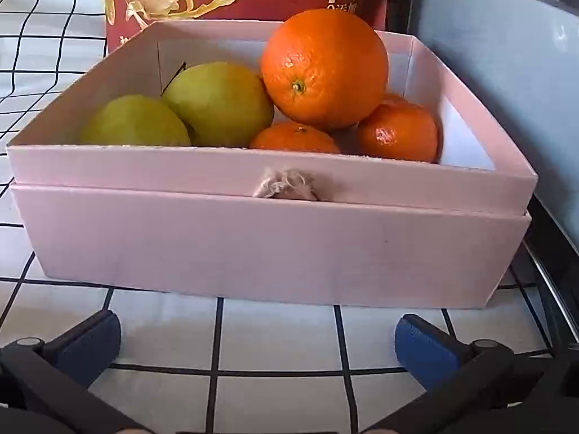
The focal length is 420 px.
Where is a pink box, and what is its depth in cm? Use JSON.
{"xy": [400, 233], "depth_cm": 14.2}
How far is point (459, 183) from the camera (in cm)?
13.0
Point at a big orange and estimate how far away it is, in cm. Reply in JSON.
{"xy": [325, 65], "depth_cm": 19.1}
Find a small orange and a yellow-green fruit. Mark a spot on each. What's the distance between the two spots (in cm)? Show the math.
Small orange: pixel (285, 137), depth ≈ 19.6 cm
Yellow-green fruit: pixel (132, 119), depth ≈ 17.3 cm
Offset in the image plane ≈ 6.7 cm
Depth offset = 19.6 - 17.3 = 2.3 cm
Total distance = √(offset in the image plane² + depth offset²) = √(6.7² + 2.3²) = 7.1 cm
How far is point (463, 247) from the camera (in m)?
0.144
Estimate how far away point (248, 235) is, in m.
0.148
